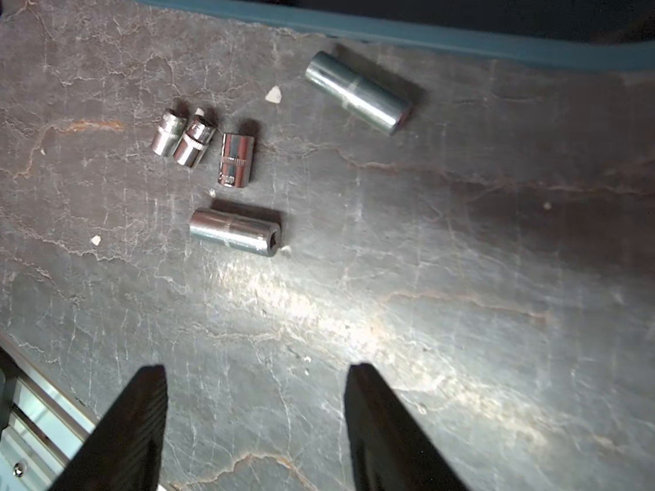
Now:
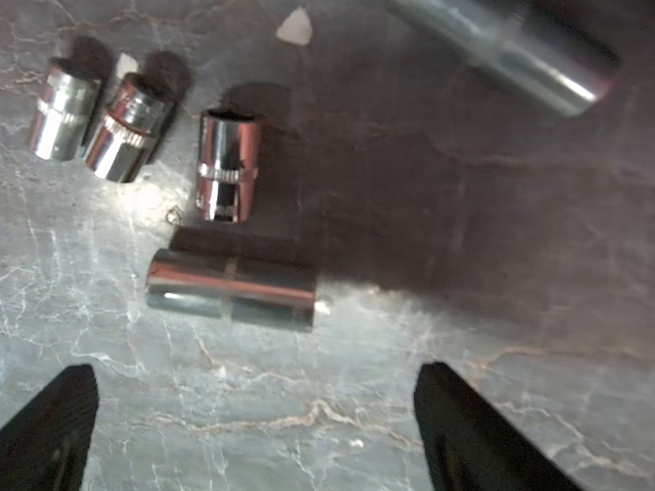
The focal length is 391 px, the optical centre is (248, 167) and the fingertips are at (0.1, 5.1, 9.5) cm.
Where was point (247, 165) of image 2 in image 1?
[241, 157]
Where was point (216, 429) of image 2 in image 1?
[224, 338]
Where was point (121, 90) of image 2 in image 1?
[193, 122]
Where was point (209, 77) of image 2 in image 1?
[234, 119]
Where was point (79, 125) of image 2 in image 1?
[174, 139]
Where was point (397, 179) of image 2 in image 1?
[323, 174]
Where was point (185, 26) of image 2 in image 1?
[226, 95]
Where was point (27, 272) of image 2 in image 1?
[140, 222]
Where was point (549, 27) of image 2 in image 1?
[370, 88]
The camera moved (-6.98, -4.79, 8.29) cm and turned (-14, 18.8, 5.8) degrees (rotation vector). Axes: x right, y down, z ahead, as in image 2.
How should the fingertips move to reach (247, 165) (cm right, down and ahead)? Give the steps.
Match in image 1: (241, 157)
Lens distortion: small
Corrected for the turn = (241, 157) rotated by (14, -18.8, -5.8) degrees = (97, 62)
Parallax in x = 97 - 247 = -150 px
Pixels from centre = 97 - 248 = -151 px
Depth = (focal length · move right - pixels from centre · move ahead) / parallax = (391 · (-6.98) - (-151) · 8.29) / (-150) = (-2729.18 - (-1251.79)) / (-150) = -1477.39 / (-150) = 9.8 cm
Right of the camera = (x - centre x) · depth / focal length = (247 - 248) · 9.8 / 391 = 0.0 cm
Down from the camera = (y - centre y) · depth / focal length = (165 - 167) · 9.8 / 391 = -0.1 cm
From the fingertips = (right, down, depth) - fingertips = (0.0, -0.1, 9.8) - (0.1, 5.1, 9.5) = (-0.1, -5.2, 0.3) cm
Between the fingers? no
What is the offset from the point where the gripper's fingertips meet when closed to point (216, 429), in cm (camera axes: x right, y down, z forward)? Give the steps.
Match in image 1: (224, 338)
Lens distortion: small
Corrected for the turn = (224, 338) rotated by (14, -18.8, -5.8) degrees = (107, 248)
Parallax in y = 248 - 429 = -181 px
Pixels from centre = 248 - 167 = 81 px
Depth = (focal length · move down - pixels from centre · move ahead) / parallax = (391 · (-4.79) - 81 · 8.29) / (-181) = (-1872.89 - 671.49) / (-181) = -2544.38 / (-181) = 14.1 cm
Right of the camera ≈ -1.1 cm
Down from the camera ≈ 8.9 cm
From the fingertips = (right, down, depth) - fingertips = (-1.1, 8.9, 14.1) - (0.1, 5.1, 9.5) = (-1.2, 3.8, 4.6) cm
Between the fingers? no
